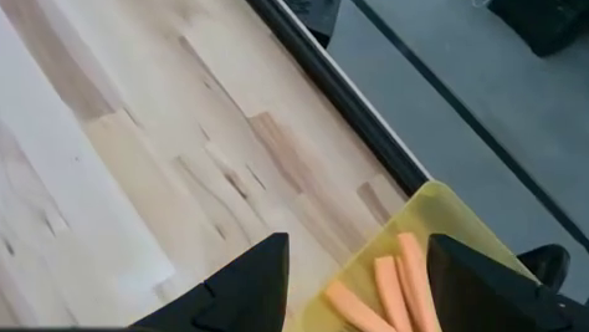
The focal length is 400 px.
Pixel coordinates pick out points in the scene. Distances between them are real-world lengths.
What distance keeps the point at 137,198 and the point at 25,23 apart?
0.198 m

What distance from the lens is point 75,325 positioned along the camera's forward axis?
0.272m

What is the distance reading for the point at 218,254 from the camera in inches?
12.72

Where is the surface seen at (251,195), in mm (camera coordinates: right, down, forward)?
(-37, 26, 358)

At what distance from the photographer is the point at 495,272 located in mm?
77

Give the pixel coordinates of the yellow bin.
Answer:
[465,236]

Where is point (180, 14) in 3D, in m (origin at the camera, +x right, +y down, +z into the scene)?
(-0.119, -0.160, 0.440)

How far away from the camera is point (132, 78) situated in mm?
382

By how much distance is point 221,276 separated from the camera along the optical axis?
0.255 feet

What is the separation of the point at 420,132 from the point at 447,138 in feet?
0.452

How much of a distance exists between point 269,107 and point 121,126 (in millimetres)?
137

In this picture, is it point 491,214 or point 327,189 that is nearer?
point 327,189

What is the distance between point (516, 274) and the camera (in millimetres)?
77

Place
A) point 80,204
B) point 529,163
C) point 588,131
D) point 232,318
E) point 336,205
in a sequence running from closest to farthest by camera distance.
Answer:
point 232,318, point 80,204, point 336,205, point 529,163, point 588,131

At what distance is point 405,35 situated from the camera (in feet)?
6.602

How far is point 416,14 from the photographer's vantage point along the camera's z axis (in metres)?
2.135

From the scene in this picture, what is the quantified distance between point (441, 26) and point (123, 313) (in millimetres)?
2242

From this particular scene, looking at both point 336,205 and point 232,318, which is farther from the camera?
point 336,205
